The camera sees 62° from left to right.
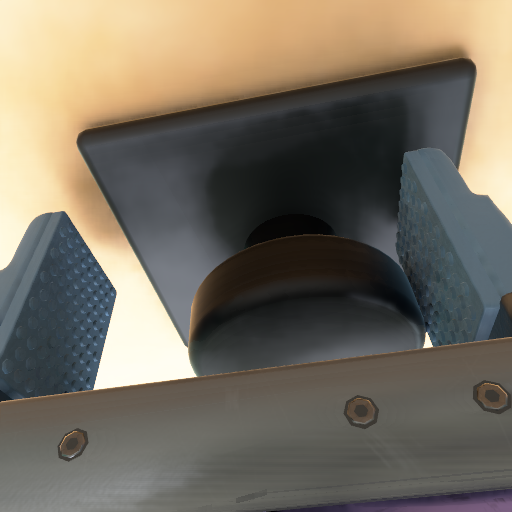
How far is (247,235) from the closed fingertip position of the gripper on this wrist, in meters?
0.013

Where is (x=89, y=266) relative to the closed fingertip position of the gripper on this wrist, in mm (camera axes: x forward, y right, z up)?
(1, -47, -11)

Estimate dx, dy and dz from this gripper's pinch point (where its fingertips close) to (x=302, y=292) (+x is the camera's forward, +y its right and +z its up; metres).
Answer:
(-0.034, 0.015, -0.016)

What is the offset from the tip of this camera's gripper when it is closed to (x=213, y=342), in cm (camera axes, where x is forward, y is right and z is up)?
(-2.3, -0.6, -3.0)

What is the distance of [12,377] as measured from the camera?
9.1cm

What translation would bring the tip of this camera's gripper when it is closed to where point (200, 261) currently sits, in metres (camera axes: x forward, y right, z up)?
(0.021, -0.015, -0.010)

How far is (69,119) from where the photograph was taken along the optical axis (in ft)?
0.395

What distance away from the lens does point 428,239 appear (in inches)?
4.02

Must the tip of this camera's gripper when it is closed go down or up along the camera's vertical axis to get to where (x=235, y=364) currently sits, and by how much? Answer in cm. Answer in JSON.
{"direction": "down", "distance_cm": 3.7}

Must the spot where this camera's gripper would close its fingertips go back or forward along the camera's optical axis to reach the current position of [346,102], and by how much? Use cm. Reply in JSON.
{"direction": "back", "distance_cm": 1.9}

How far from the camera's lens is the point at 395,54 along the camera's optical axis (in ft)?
0.366

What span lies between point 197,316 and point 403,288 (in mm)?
53

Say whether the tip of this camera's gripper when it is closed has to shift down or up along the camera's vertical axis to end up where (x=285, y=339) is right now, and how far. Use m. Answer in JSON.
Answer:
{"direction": "down", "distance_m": 0.029}

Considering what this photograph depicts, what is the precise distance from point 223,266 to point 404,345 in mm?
52

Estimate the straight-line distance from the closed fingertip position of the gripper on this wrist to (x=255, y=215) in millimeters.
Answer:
10

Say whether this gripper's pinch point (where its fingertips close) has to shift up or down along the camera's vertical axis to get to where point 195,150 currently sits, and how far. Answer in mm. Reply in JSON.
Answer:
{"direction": "up", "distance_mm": 22}

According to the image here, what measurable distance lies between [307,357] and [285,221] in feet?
0.145

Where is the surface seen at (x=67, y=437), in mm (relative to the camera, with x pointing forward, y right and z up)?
(65, -29, -28)

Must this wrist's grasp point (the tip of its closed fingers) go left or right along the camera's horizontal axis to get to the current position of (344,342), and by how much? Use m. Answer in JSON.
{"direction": "right", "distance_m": 0.028}

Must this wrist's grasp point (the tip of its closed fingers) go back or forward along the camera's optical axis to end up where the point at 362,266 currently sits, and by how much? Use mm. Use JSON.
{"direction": "back", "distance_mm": 29}
